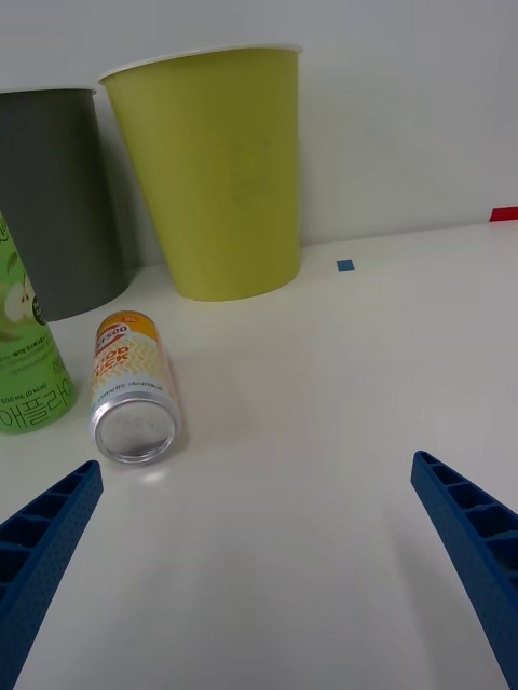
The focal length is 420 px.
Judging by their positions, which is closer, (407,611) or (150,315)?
(407,611)

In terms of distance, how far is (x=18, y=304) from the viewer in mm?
283

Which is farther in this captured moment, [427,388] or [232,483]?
[427,388]

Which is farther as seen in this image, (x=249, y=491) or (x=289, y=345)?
(x=289, y=345)

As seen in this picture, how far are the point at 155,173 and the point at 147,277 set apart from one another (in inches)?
7.78

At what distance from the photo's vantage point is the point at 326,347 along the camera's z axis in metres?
0.35

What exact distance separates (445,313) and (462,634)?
0.910 ft

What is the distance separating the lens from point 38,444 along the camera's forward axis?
0.963 ft

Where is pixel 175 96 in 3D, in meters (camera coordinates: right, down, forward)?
(-0.071, -0.215, 0.361)

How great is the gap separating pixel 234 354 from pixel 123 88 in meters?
0.26

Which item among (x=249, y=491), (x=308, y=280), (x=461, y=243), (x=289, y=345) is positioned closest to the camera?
(x=249, y=491)

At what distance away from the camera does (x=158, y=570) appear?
0.20 meters

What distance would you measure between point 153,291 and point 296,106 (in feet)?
0.88

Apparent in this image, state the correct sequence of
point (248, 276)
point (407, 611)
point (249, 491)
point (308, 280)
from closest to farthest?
point (407, 611), point (249, 491), point (248, 276), point (308, 280)

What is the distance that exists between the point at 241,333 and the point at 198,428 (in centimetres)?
13.4

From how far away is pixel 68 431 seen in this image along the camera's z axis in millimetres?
301

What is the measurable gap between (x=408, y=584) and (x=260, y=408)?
146 millimetres

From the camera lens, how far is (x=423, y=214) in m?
0.59

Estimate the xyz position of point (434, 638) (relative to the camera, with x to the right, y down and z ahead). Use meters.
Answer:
(0.066, 0.110, 0.157)

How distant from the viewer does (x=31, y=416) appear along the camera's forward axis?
303mm

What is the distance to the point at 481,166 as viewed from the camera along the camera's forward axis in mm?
563

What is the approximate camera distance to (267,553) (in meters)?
0.20

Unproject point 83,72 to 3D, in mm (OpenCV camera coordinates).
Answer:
(-214, -337, 517)
